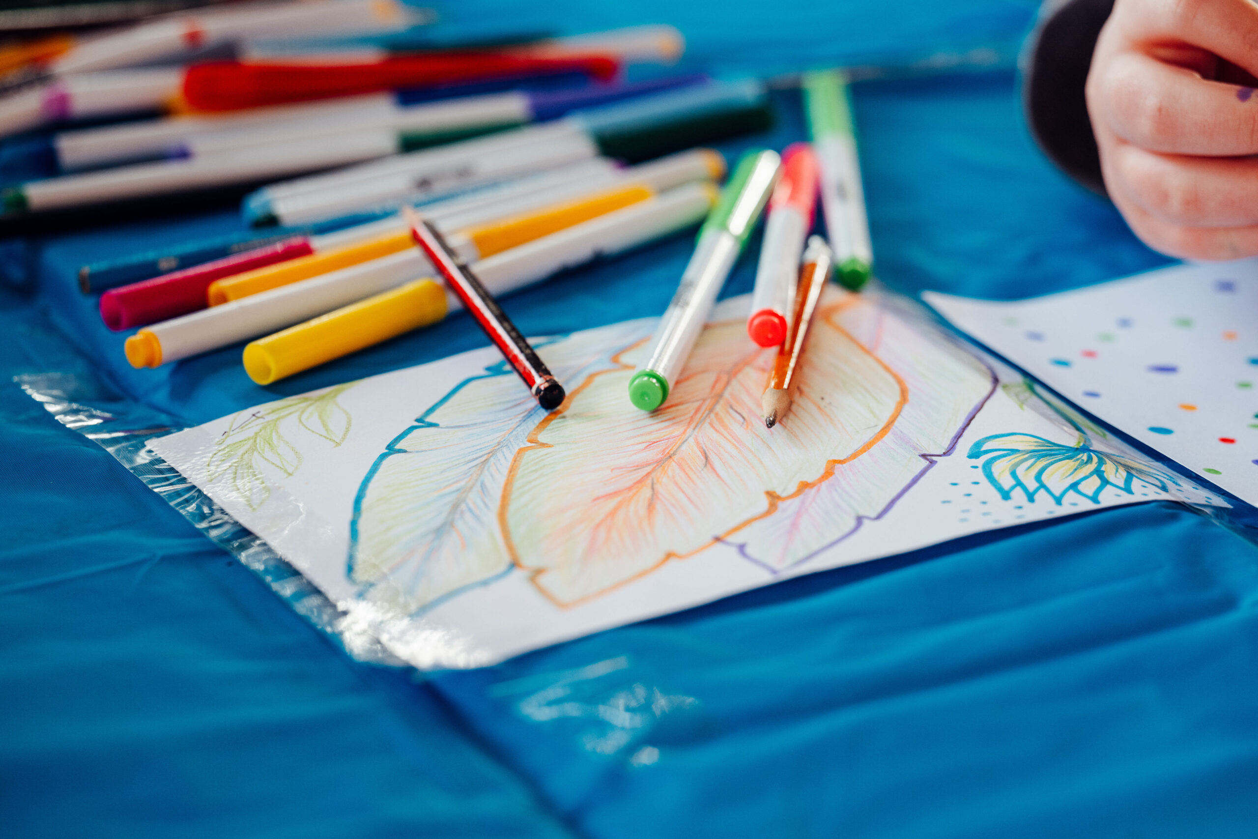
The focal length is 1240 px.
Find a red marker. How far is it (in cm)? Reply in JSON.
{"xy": [367, 78], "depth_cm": 37.6}
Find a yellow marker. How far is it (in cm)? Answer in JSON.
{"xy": [461, 244], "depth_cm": 28.4}
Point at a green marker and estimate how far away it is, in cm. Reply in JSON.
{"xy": [704, 274], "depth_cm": 27.9}
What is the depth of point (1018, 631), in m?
0.20
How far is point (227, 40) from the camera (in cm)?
38.3
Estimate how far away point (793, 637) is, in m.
0.20
